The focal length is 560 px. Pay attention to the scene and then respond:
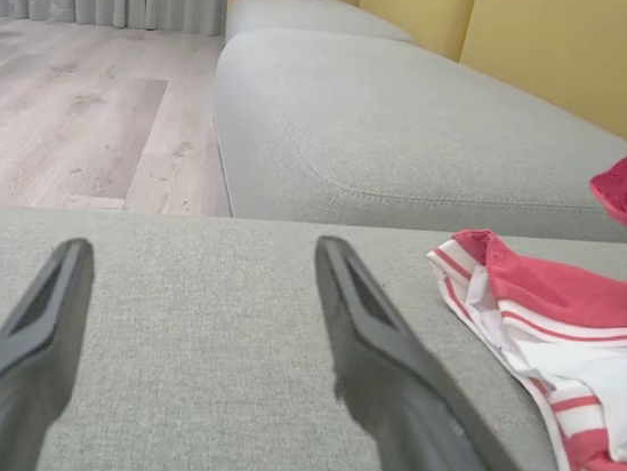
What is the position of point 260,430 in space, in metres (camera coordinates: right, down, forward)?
(-0.022, 0.079, 0.230)

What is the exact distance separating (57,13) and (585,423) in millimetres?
3701

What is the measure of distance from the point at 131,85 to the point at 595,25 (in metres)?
1.578

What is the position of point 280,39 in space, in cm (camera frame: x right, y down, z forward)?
(-7.6, -45.5, 128.8)

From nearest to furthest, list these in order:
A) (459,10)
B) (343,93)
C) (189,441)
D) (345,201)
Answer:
(189,441) < (345,201) < (343,93) < (459,10)

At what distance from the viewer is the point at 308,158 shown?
0.685m

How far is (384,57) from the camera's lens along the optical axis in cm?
120.5

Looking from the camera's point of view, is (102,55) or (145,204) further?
(102,55)

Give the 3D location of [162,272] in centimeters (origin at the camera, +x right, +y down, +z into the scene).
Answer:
(-8.9, 2.2, 32.5)

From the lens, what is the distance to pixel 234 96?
3.659 ft

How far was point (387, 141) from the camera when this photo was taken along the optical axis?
709 millimetres

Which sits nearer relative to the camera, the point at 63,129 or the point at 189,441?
the point at 189,441

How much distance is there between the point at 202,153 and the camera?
1.553 metres

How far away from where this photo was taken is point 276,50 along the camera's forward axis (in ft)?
3.906

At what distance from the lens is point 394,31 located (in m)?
1.899

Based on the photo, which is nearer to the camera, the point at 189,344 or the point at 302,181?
the point at 189,344

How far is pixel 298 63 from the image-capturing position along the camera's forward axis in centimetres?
105.8

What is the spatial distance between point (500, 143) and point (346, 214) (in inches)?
10.01

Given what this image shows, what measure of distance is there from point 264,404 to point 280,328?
5.6 centimetres

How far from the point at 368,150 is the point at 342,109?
14.8 cm

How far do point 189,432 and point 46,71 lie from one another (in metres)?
2.286

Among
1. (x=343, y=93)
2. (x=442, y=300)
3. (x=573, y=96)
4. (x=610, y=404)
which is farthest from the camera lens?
(x=573, y=96)

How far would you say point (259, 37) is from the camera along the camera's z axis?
134.0 centimetres
